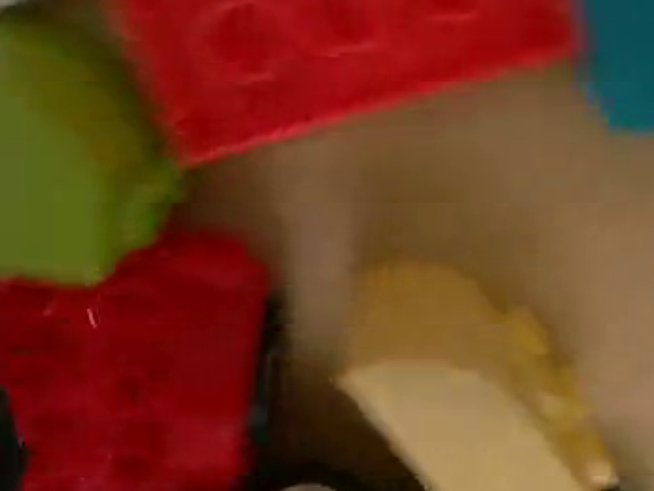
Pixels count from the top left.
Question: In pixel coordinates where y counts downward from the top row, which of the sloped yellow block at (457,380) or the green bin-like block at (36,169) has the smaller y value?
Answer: The green bin-like block.

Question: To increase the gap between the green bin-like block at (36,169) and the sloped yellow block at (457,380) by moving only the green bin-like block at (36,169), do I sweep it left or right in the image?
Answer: Left.

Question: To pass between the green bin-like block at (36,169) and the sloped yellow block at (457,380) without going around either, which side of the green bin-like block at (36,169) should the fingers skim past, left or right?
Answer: Right.

